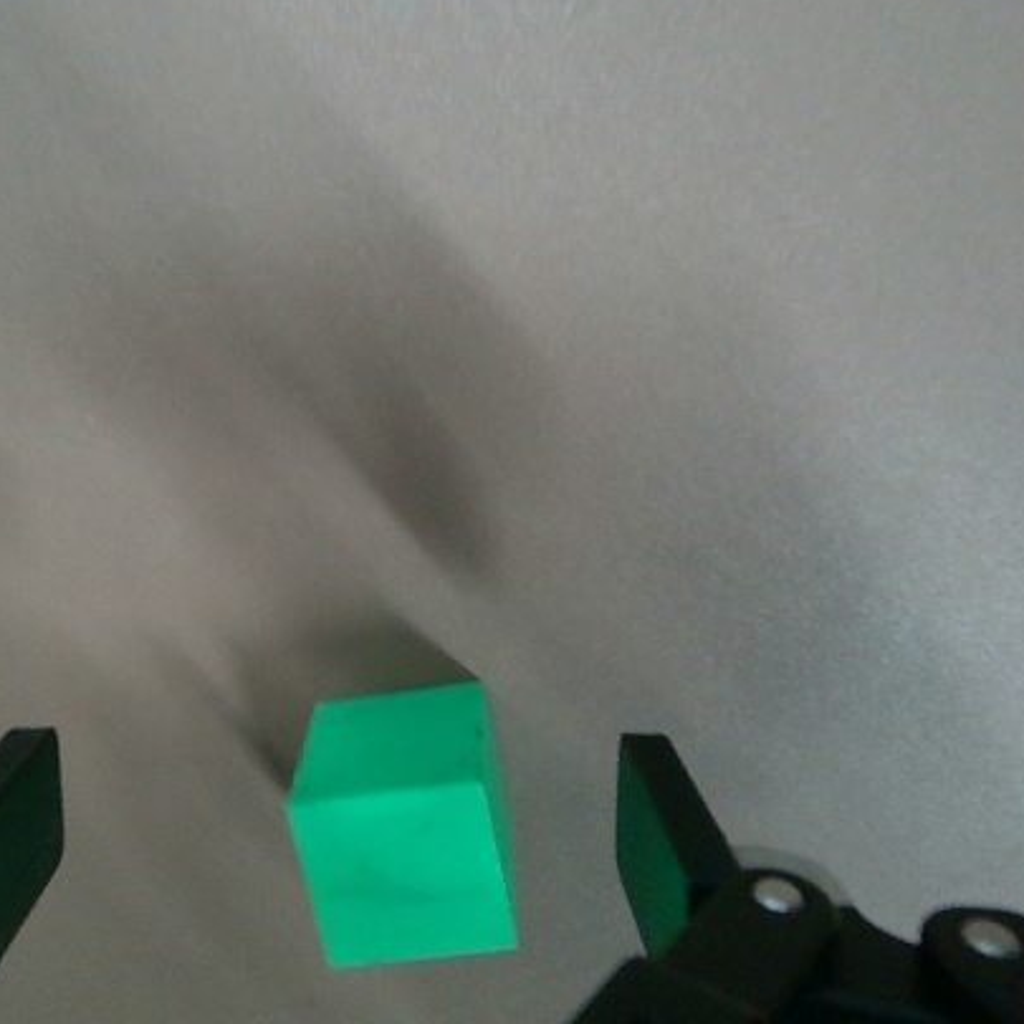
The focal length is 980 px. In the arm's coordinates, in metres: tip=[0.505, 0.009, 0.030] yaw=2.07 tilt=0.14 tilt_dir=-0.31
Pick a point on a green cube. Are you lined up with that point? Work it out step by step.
Green cube: pixel (398, 807)
Spot straight below the gripper: (340, 798)
Error right in the image ≈ 0.011 m
Error up in the image ≈ 0.009 m
Image right, in the arm's axes = (cos(yaw), sin(yaw)) = (cos(2.07), sin(2.07)) = (-0.479, 0.878)
Image up, in the arm's axes = (-sin(yaw), cos(yaw)) = (-0.878, -0.479)
Move = error right * image right + error up * image up = 0.011 * (-0.479, 0.878) + 0.009 * (-0.878, -0.479) = (-0.013, 0.005) m
New position = tip + move = (0.505, 0.009) + (-0.013, 0.005) = (0.492, 0.014) m
Length of the move = sqrt((-0.013)^2 + 0.005^2) = 0.014 m
Lined up (within 0.02 m)? 0.014 < 0.02, so yes
